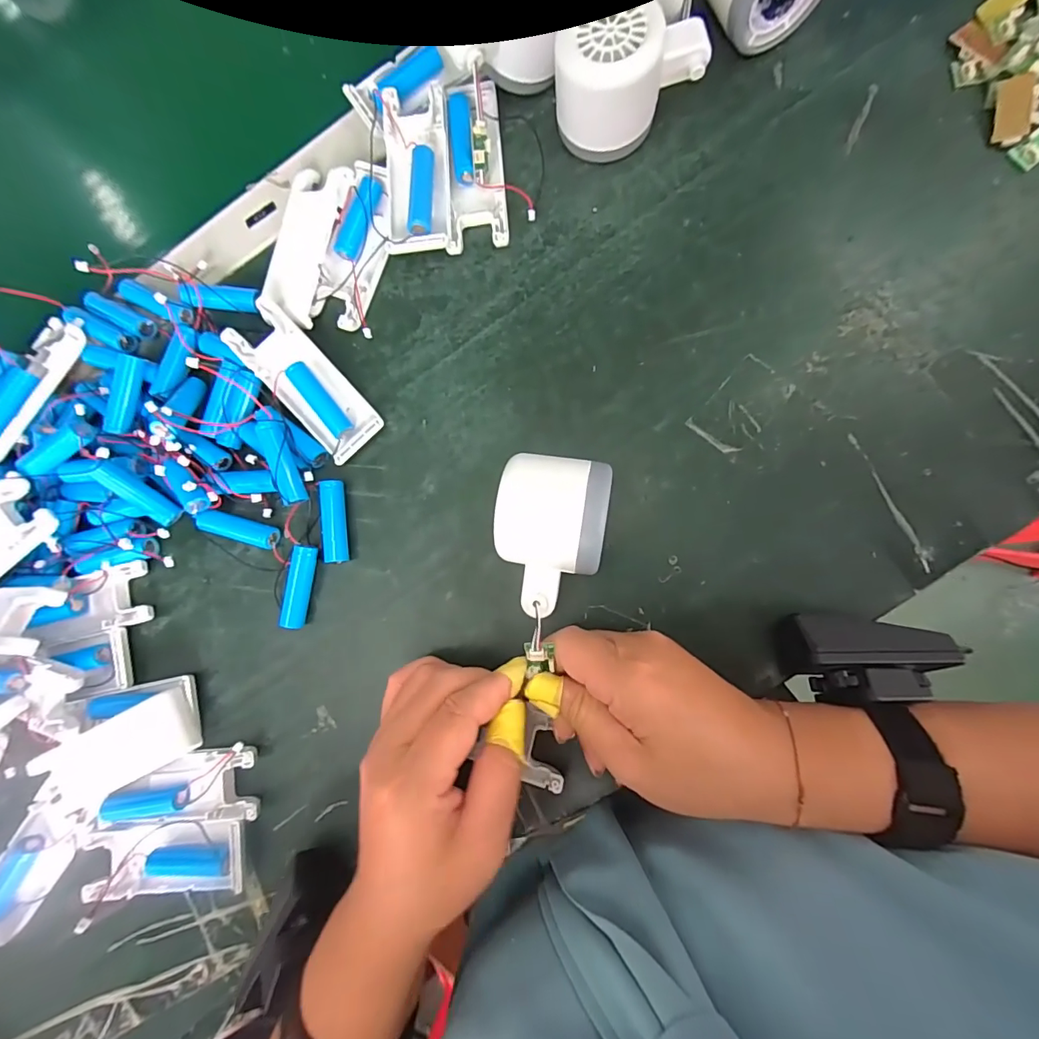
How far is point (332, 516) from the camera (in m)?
0.285
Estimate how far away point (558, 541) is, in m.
0.223
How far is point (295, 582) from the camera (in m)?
0.281
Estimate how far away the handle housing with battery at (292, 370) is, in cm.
29.2
